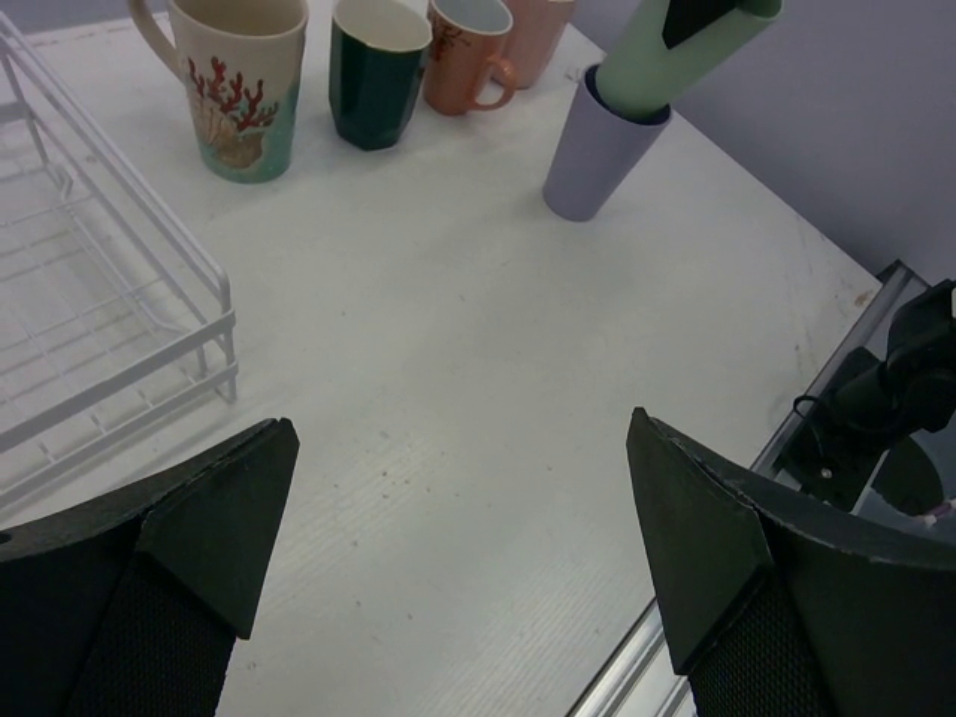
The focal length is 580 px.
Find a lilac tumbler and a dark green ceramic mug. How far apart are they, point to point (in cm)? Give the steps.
Lilac tumbler: pixel (602, 145), depth ≈ 50.3 cm
Dark green ceramic mug: pixel (380, 36), depth ≈ 49.0 cm
Difference across the image ≈ 21.0 cm
Depth difference = 50.3 - 49.0 = 1.3 cm
Distance = √(difference across the image² + depth difference²) = √(21.0² + 1.3²) = 21.0 cm
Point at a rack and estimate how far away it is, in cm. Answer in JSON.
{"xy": [117, 320], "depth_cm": 39.8}
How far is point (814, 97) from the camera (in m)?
0.691
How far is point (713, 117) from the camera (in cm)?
78.0
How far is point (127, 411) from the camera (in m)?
0.370
